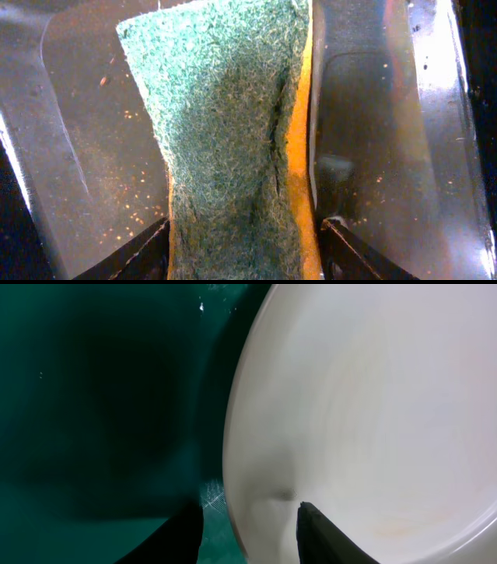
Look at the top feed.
> Find the offset of the green-and-yellow sponge at <225, 116> from the fingertip point, expressed in the gripper frame. Tell me briefly.
1 centimetre to the left, 4 centimetres up and 1 centimetre forward in the gripper frame.
